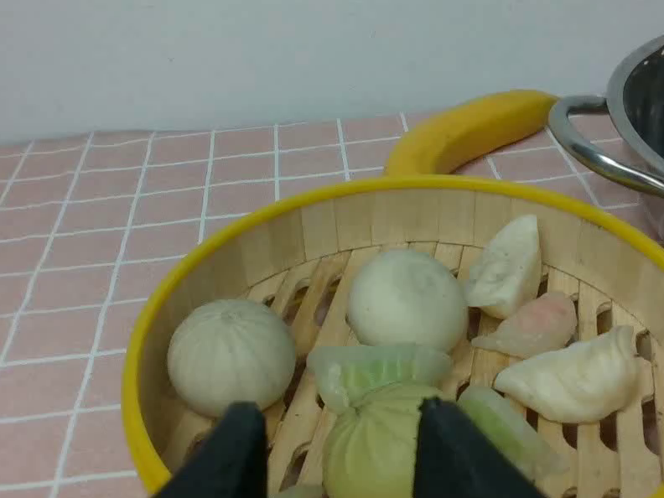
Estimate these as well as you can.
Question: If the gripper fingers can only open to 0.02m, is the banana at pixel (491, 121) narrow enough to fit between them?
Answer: Nope

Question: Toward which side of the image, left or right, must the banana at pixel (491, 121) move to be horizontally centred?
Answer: Left

